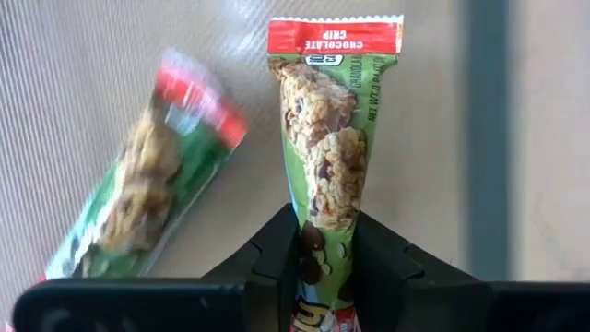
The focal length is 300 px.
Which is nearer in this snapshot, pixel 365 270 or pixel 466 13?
pixel 365 270

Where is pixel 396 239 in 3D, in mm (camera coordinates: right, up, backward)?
(26, -18, -77)

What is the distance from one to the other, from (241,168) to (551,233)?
0.530ft

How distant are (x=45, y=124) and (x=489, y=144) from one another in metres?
0.20

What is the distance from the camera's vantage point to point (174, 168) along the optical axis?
115 millimetres

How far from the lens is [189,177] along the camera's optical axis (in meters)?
0.12

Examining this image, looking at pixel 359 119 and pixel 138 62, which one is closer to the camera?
pixel 359 119

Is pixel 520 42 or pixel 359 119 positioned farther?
pixel 520 42

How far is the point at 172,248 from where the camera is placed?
0.14 meters

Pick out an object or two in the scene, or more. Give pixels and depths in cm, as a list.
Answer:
- green granola bar (329, 138): 8.0 cm

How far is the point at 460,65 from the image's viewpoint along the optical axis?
13.7cm

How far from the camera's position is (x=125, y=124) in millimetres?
126

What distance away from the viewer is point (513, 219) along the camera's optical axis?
150 mm

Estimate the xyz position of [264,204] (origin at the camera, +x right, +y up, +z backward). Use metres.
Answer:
(-0.015, -0.016, -0.137)

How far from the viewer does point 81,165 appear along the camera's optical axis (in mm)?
127

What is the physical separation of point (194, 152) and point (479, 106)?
13.1 cm

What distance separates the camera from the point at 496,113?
14.2 cm
